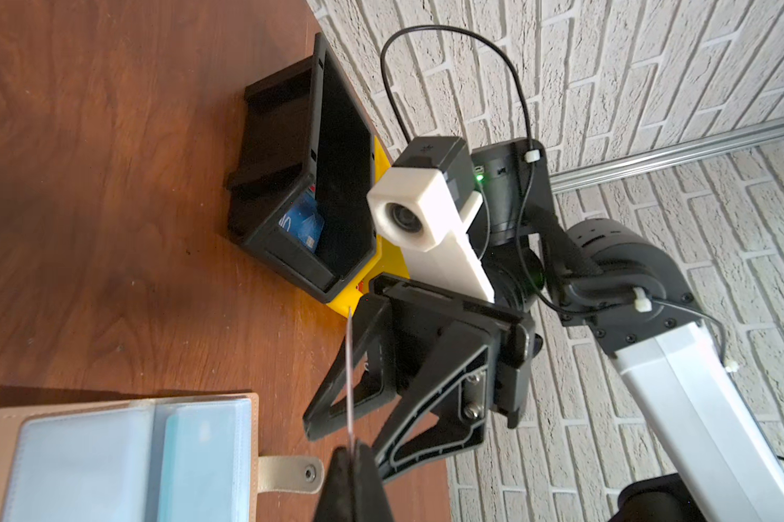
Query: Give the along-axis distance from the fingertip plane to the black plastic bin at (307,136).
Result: ~198 millimeters
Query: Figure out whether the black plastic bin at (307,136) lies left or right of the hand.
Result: Left
